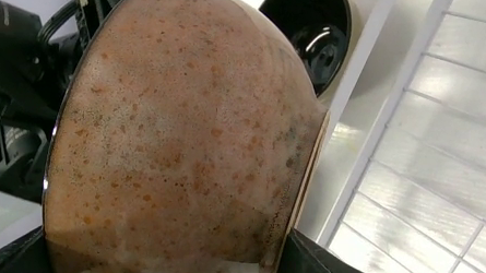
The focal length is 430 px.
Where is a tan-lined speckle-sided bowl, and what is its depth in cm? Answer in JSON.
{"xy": [189, 132], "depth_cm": 11.4}
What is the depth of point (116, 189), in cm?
11.4
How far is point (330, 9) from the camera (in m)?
0.359
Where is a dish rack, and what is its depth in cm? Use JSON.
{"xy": [422, 215], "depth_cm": 32.3}
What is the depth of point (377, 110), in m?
0.356
